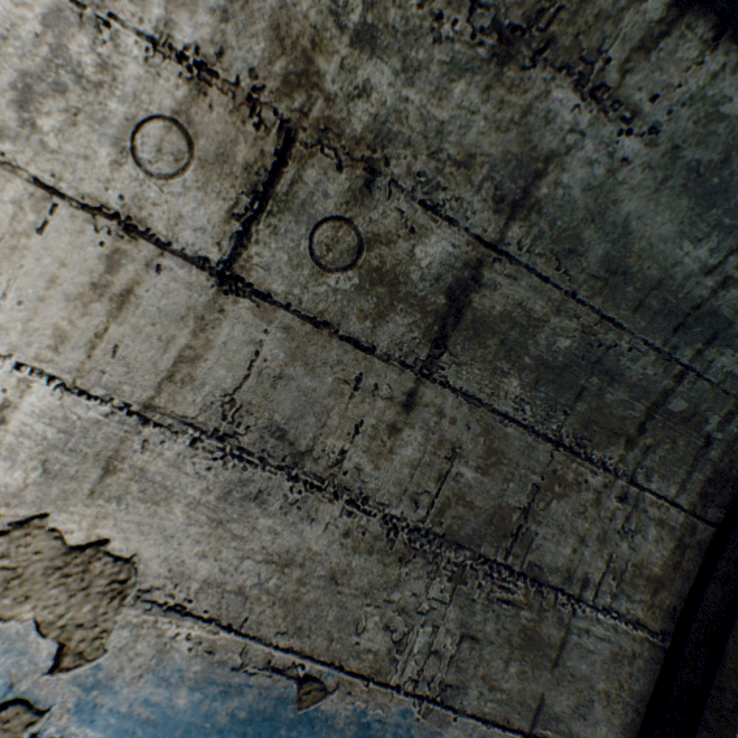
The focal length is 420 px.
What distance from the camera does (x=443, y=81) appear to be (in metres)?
0.79

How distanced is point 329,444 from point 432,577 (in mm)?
402

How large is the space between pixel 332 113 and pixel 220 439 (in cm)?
70

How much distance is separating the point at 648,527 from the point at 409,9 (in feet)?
4.29

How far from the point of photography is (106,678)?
0.81m

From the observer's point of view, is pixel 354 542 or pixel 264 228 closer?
pixel 264 228

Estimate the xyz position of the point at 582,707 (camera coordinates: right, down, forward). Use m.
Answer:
(0.54, 0.86, 1.07)

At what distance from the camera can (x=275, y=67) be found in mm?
791

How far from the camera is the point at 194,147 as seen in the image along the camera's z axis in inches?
32.4

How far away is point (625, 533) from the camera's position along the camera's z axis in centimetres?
111

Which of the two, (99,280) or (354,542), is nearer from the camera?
(99,280)

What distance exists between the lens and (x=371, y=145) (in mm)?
845

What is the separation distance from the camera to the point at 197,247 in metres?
0.85

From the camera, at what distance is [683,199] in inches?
34.5

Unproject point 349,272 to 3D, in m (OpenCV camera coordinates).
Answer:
(-0.04, -0.21, 0.91)

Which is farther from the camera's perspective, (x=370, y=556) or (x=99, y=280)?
(x=370, y=556)

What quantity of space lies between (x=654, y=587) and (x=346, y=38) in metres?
1.48

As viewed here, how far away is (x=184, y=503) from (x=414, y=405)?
1.77 ft

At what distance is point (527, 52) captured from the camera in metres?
0.76

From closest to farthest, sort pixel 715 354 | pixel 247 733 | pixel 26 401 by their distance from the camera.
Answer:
pixel 26 401 → pixel 247 733 → pixel 715 354

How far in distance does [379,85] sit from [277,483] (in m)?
0.83

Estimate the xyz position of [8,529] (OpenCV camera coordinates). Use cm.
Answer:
(-69, 31, 78)

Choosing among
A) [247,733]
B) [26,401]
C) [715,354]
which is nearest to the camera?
[26,401]
